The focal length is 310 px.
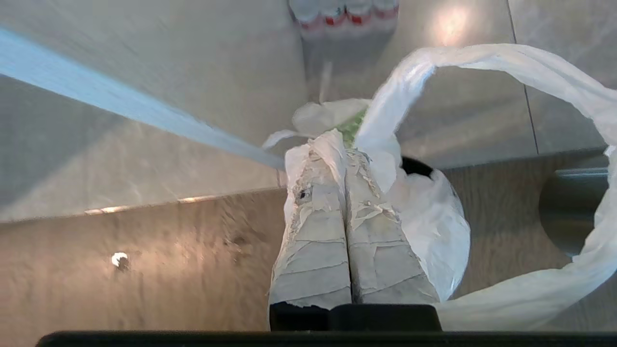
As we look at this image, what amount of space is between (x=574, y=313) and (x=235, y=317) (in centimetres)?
78.8

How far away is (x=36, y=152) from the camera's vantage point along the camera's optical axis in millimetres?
1018

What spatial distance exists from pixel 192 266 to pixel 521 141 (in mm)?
896

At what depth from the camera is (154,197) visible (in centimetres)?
90.3

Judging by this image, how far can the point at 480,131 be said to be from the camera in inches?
29.38

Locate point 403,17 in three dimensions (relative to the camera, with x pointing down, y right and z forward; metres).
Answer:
(-0.430, 0.255, 0.829)

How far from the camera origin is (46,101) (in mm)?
1039

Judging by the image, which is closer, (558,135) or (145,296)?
(558,135)

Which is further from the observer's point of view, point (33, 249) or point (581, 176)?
point (33, 249)

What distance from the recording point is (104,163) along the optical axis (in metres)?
0.957

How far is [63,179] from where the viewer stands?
3.221ft

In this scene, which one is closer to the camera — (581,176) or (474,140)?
(581,176)

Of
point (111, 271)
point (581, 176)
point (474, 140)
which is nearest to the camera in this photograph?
point (581, 176)

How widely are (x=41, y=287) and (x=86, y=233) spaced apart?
0.216 meters

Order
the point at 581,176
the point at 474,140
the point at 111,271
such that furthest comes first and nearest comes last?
the point at 111,271, the point at 474,140, the point at 581,176

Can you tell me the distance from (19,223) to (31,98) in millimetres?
423

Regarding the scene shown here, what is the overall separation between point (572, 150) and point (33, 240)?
4.979 ft

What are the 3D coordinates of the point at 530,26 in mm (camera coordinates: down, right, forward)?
(-372, 549, 755)

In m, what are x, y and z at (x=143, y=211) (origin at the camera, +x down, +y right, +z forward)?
(0.102, -0.480, 0.904)

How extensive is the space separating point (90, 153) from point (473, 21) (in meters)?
1.171

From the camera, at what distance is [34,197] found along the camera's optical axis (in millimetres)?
994

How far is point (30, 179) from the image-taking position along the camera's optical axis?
1.008 meters

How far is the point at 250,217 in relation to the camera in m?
0.833
